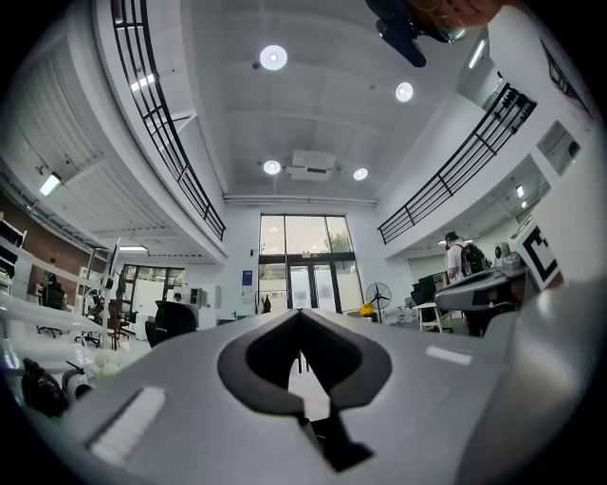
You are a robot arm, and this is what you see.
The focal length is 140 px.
### Does the gap between the lens and the spot at pixel (419, 283) exceed 1 meter? True or false?
True.

### Does the gap between the lens and the spot at pixel (432, 196) exceed 7.2 meters? True or false?
False.

### Does the gap between the lens and the spot at pixel (315, 171) exceed 3 meters? True or false?
True.

